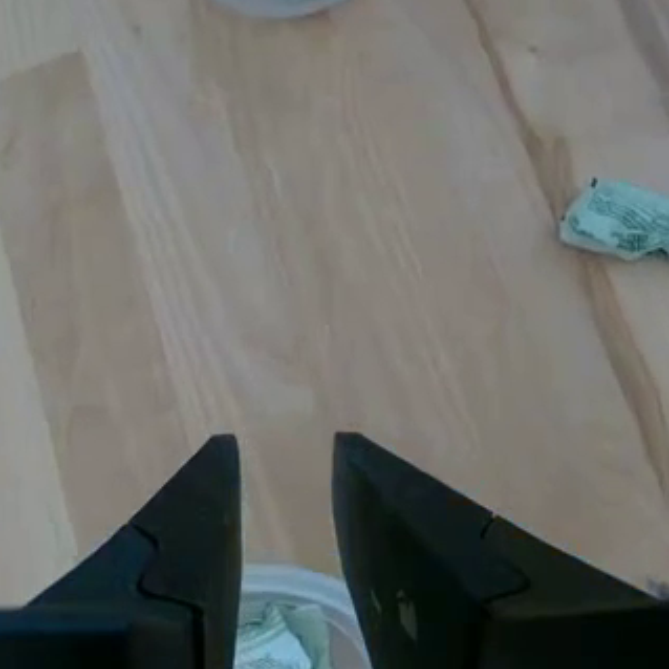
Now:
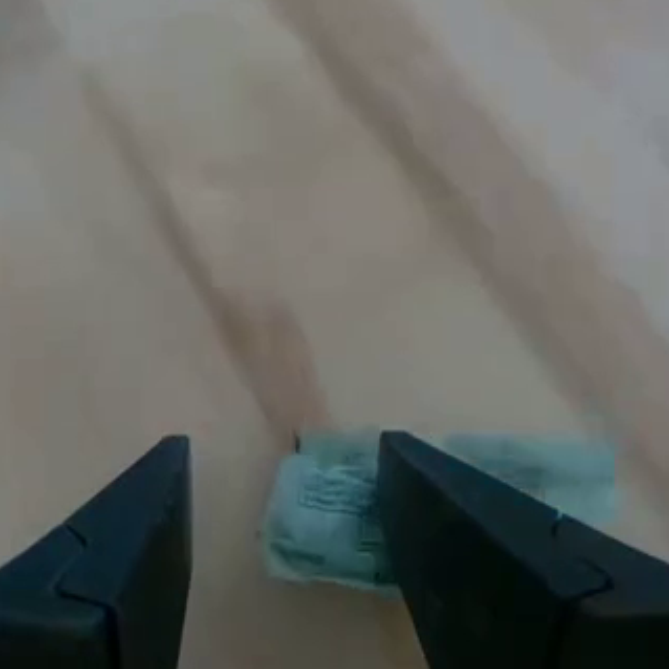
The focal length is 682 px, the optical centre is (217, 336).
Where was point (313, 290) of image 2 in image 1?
[591, 129]
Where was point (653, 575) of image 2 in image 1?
on the gripper
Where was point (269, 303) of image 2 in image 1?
[565, 132]
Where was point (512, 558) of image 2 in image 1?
on the gripper
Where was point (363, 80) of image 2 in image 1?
[647, 2]
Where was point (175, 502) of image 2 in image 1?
on the gripper
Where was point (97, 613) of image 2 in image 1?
on the gripper
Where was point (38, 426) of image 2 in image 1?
[429, 179]
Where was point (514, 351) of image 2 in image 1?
out of view
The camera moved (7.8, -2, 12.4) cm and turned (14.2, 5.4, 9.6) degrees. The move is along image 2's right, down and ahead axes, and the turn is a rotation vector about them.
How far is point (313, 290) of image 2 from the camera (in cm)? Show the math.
In image 1: (591, 129)
Lens distortion: small
Without the rotation = (591, 129) rotated by (-14.2, -5.4, -9.6) degrees = (473, 260)
Parallax in x = 473 - 313 = 160 px
Pixels from centre = 473 - 217 = 256 px
Depth = (focal length * move right - pixels from centre * move ahead) / parallax = (682 * 7.8 - 256 * 12.4) / 160 = (5319.6 - 3174.4) / 160 = 2145.2 / 160 = 13.4 cm
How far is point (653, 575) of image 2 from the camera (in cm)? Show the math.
In image 1: it moves with the camera, so can't triangulate
Estimated depth ~ 6.2 cm
